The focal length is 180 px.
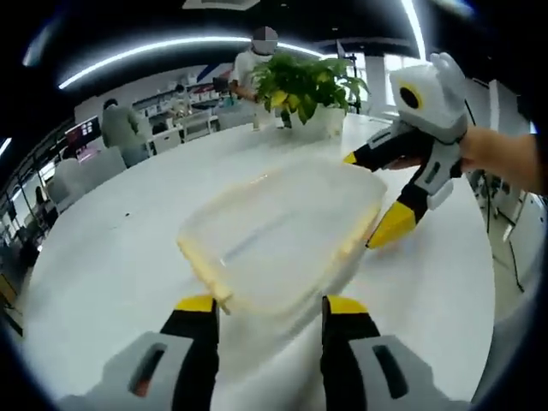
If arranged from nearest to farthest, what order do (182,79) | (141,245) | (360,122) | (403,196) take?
(403,196) < (141,245) < (360,122) < (182,79)

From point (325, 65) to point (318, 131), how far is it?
0.224 meters

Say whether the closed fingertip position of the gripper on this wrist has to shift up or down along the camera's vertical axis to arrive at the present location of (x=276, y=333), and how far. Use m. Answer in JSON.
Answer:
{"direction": "down", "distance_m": 0.045}

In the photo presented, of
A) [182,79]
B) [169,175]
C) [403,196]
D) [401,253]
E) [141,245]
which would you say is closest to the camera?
[403,196]

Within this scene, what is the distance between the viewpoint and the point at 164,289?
0.516ft

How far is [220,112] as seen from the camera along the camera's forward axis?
2.045 m

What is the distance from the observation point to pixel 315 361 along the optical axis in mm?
95

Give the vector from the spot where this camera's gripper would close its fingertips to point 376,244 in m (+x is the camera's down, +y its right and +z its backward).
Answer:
(-0.024, 0.091, -0.008)

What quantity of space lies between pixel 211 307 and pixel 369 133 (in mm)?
822

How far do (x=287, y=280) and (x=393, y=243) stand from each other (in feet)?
0.455

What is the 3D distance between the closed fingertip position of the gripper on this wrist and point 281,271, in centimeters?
2.1

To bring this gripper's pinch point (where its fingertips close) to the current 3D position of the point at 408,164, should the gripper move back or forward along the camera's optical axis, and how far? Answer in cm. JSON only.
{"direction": "forward", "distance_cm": 4.6}

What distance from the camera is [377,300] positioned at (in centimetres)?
12.7

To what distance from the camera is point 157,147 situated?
222.2cm

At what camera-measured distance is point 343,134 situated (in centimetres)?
62.1

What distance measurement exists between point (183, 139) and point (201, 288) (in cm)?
297.4

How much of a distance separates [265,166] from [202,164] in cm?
19.7

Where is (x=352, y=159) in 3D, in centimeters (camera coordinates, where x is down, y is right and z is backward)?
(-6.3, 9.7, -19.4)

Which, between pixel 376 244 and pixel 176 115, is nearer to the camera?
pixel 376 244

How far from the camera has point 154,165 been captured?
23.11 inches

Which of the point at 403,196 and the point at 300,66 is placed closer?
the point at 403,196

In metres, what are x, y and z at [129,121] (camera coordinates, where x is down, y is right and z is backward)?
(-1.146, -1.771, -1.518)

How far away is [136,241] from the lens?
0.745 feet

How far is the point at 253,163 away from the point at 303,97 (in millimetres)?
250

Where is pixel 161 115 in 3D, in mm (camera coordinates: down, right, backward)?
(-2750, -3094, -3858)

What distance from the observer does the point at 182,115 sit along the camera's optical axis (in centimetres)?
331.9

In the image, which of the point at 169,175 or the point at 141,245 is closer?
the point at 141,245
